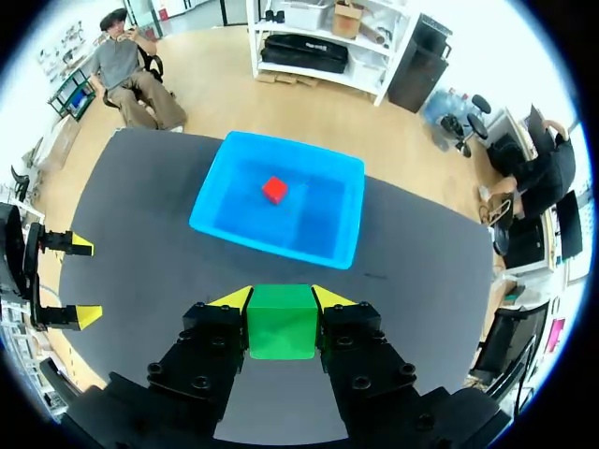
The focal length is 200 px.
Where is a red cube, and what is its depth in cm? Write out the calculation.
Pixel: (275, 188)
Edges: (266, 181), (283, 198)
Span in the image = sqrt((283 - 266)^2 + (198 - 181)^2) = 24 px
True span: about 3.7 cm
Distance from the camera = focal length * true span / span in the image = 200 * 3.7 / 24 = 30.8 cm
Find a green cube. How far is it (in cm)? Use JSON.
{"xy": [281, 323], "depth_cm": 8.7}
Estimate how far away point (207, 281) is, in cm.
29.4
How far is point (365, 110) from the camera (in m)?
1.366
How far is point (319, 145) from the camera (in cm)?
124.6
